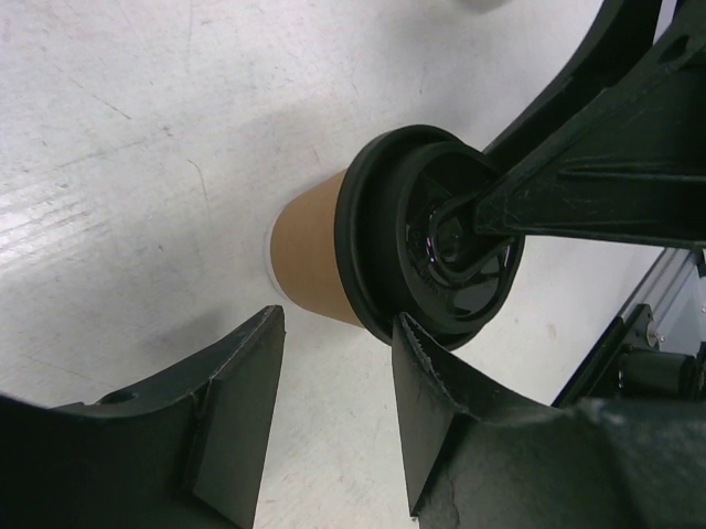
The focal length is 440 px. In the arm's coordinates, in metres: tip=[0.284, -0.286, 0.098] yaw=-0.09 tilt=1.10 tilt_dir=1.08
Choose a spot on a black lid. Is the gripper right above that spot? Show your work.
Black lid: at (410, 254)
Where the gripper would land: (240, 313)
Error right in the image ≈ 0.015 m
Error up in the image ≈ 0.022 m
Image right, in the arm's axes = (cos(yaw), sin(yaw)) = (cos(-0.09), sin(-0.09)) = (0.996, -0.090)
Image up, in the arm's axes = (-sin(yaw), cos(yaw)) = (0.090, 0.996)
Move = error right × image right + error up × image up = 0.015 × (0.996, -0.090) + 0.022 × (0.090, 0.996) = (0.017, 0.021) m
Target = tip + move = (0.284, -0.286) + (0.017, 0.021) = (0.301, -0.265) m
Distance to move = √(0.017² + 0.021²) = 0.027 m
Lined up (within 0.02 m)? 0.027 ≥ 0.02, so no
